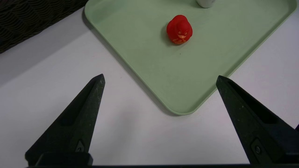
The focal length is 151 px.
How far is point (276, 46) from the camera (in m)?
0.30
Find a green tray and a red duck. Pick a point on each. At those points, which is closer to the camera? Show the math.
Green tray: at (210, 60), depth: about 27.4 cm
Red duck: at (179, 29), depth: about 24.5 cm
Depths: 24.5 < 27.4
Closer to the camera: red duck
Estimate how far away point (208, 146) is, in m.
0.23
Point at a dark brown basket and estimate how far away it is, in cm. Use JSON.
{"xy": [20, 20], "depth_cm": 21.0}
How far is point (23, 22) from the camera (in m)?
0.22
